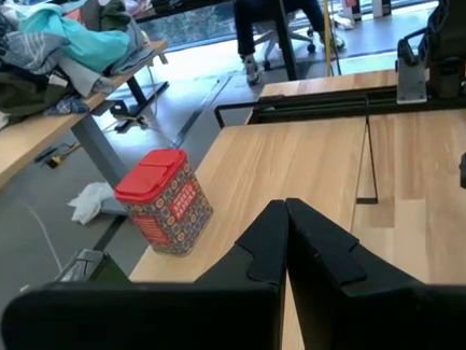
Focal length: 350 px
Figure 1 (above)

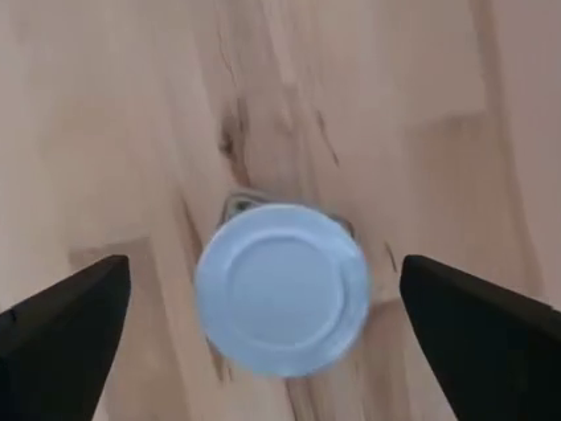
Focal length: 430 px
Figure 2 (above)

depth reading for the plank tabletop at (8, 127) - 22.3 cm
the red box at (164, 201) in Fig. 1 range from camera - 30.3 cm
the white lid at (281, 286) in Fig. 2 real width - 4.4 cm
